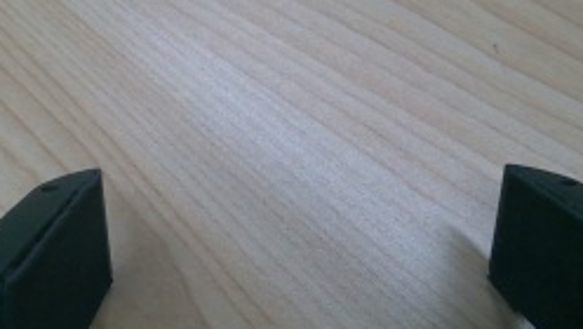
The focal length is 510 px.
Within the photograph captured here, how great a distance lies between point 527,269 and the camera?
0.083 metres

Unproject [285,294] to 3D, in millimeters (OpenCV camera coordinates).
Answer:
(-1, 26, 102)

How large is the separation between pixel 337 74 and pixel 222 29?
0.108 feet

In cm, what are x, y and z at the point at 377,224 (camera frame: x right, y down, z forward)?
(1.8, 1.3, 11.0)

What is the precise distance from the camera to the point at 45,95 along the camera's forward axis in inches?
4.77

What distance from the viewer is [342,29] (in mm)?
137

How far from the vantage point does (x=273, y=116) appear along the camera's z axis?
4.80 inches

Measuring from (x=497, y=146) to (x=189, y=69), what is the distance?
0.076m

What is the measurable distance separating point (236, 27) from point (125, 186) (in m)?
0.053

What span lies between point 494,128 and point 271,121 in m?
0.053

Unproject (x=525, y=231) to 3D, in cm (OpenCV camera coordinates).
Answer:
(3.7, 1.1, 8.3)

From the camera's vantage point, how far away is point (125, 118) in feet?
0.391

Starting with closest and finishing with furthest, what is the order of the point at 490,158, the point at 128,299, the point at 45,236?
the point at 45,236 < the point at 128,299 < the point at 490,158

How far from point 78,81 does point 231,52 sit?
3.9 cm

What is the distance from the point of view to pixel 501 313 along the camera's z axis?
10.3 centimetres

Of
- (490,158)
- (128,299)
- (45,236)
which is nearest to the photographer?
(45,236)

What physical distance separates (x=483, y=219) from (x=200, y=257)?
0.061 meters

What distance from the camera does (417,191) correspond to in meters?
0.115

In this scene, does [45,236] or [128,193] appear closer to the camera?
[45,236]

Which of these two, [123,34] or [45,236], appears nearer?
[45,236]

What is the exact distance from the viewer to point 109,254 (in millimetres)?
97

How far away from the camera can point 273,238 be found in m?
0.107
